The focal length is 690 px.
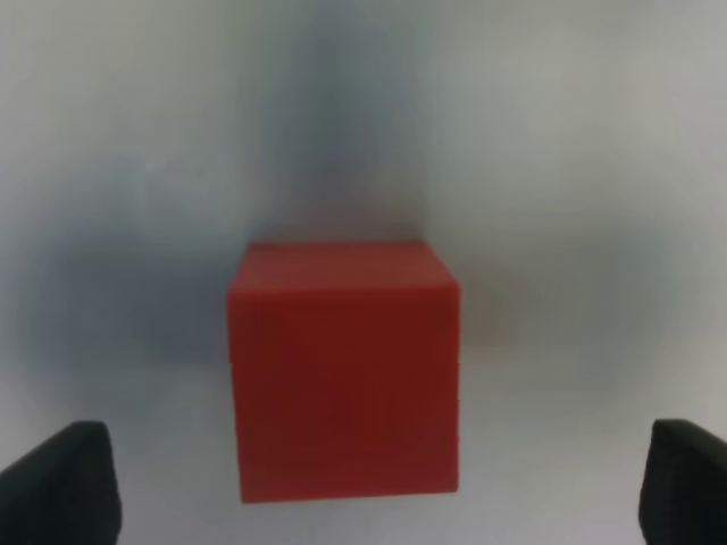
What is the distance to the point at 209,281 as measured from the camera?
0.167 m

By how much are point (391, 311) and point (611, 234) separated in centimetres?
7.2

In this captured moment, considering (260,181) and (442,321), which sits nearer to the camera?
(442,321)

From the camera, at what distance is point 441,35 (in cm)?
15.7

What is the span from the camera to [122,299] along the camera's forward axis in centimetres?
16.7

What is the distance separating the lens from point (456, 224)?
6.57 inches

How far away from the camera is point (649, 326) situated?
175 mm

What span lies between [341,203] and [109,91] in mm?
58

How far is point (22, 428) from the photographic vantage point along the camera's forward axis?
0.570 feet

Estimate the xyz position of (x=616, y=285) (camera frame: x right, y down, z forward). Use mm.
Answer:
(63, 4, 172)

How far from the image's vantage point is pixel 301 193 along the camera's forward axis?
0.164 meters

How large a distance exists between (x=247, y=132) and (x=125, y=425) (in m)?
0.080

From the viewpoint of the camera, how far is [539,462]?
183 mm

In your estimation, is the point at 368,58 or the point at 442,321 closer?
the point at 442,321

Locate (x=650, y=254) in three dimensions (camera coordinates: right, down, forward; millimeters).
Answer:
(71, -3, 171)

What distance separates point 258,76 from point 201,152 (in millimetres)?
22

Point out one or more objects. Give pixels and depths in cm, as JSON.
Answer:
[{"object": "red block", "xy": [343, 368], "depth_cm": 12.8}]
